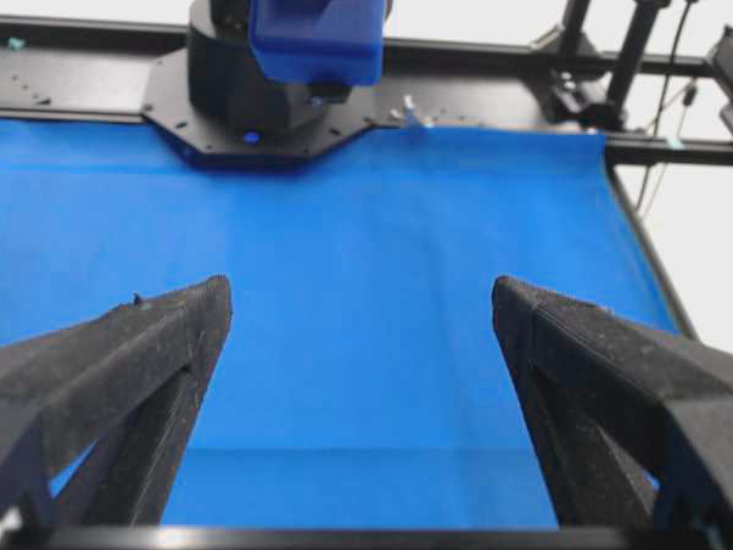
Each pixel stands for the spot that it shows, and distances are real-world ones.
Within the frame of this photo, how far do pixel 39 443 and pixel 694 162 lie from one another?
73.3 centimetres

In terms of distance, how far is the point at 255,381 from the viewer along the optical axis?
0.483 m

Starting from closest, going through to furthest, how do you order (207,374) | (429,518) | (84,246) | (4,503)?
(4,503) < (207,374) < (429,518) < (84,246)

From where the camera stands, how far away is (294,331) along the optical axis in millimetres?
518

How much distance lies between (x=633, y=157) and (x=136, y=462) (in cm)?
66.8

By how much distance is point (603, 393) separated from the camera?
10.6 cm

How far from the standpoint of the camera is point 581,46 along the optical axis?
0.847 meters

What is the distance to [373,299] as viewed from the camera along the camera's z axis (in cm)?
54.8

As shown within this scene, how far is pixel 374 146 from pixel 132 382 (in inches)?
22.74

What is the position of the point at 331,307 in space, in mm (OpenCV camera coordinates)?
(-24, 22, 538)

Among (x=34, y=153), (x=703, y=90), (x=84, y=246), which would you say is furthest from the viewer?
(x=703, y=90)

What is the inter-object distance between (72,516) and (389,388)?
400 millimetres

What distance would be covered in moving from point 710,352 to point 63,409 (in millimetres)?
87

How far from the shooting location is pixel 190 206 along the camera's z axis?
601mm

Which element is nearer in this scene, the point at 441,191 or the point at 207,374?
the point at 207,374

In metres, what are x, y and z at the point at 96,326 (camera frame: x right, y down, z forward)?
(-0.043, 0.008, 0.123)

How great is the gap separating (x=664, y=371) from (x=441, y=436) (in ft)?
1.236

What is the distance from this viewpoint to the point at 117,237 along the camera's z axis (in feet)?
1.856

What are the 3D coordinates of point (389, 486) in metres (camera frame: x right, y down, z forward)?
(0.013, 0.120, 0.440)

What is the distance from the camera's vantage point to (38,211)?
0.577 metres

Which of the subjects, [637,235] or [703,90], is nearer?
[637,235]

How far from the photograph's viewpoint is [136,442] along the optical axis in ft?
0.437

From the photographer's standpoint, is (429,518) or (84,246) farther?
(84,246)
